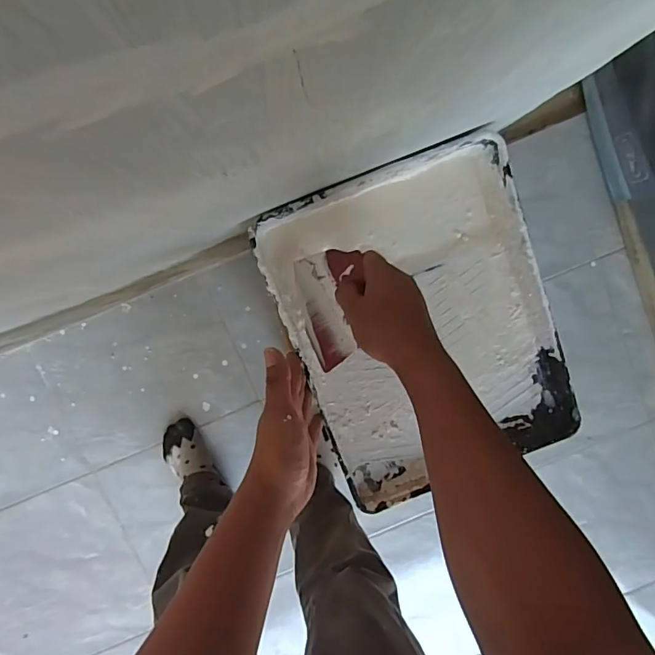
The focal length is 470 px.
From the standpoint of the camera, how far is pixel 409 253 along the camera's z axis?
1.791 feet

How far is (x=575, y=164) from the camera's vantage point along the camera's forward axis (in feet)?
3.179

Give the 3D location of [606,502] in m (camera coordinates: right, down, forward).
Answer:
(0.644, 0.405, 1.087)

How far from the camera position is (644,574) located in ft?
3.724

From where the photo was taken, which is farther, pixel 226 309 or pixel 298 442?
pixel 226 309

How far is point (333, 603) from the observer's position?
0.636m

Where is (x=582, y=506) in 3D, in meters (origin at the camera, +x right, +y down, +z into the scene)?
(0.596, 0.418, 1.098)

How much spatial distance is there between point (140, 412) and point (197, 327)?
0.729 feet

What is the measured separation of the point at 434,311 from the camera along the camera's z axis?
0.543 m

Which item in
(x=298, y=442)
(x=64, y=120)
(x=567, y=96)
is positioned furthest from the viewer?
(x=567, y=96)

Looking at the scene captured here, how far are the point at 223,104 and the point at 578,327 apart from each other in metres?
1.047

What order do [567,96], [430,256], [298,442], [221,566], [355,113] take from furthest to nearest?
[567,96]
[430,256]
[298,442]
[221,566]
[355,113]

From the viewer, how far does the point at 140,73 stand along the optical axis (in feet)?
0.365

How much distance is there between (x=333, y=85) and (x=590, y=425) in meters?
1.103

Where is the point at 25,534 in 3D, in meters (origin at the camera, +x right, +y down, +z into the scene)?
(-0.663, 0.455, 1.033)

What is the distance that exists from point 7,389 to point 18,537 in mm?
336

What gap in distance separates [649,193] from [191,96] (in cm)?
95.9

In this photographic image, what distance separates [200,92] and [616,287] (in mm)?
1078

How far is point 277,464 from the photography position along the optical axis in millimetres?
370

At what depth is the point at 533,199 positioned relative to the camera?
3.351 ft

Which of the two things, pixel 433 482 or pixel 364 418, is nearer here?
pixel 433 482

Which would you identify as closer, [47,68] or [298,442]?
[47,68]

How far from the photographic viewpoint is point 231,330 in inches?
39.23
